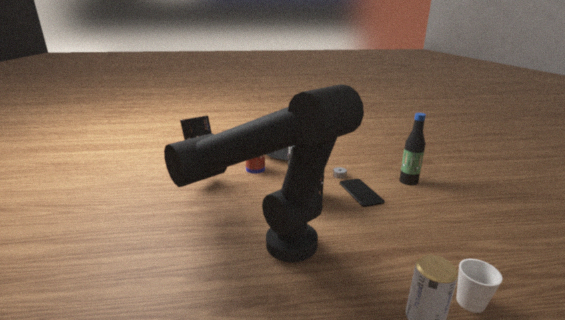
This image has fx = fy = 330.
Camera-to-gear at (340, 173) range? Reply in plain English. It's 111 cm away.
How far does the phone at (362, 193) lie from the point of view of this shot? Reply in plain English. I'd estimate 101 cm.
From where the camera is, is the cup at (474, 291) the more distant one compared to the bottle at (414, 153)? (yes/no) no
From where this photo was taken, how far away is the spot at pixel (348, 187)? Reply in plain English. Around 104 cm.
